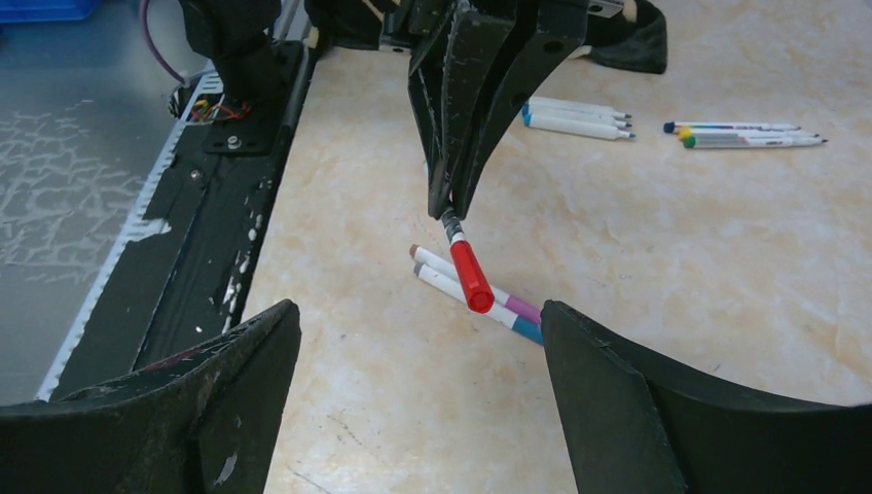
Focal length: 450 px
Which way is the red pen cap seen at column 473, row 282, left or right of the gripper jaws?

right

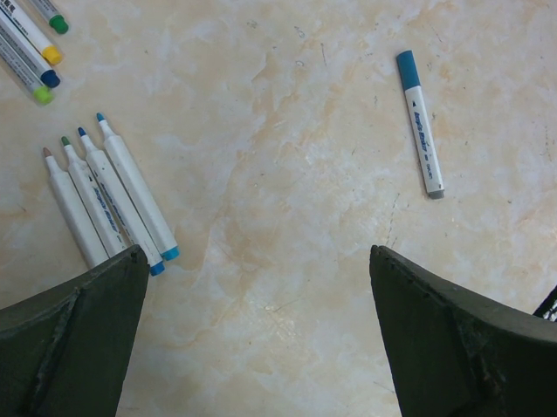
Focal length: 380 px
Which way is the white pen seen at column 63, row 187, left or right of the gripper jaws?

left

